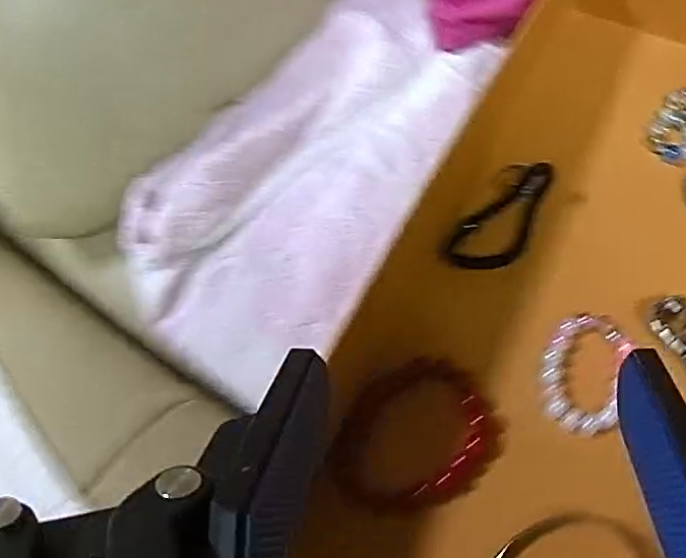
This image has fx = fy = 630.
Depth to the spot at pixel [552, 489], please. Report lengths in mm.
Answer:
218 mm.
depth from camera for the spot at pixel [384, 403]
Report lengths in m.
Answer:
About 0.247 m from the camera.
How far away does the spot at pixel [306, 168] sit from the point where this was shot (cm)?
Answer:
Around 33.2 cm.
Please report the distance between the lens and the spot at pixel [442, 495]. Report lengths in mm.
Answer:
Looks like 225 mm.
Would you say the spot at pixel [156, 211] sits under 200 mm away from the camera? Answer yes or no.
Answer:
no
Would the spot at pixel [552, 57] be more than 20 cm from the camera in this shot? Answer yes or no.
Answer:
yes
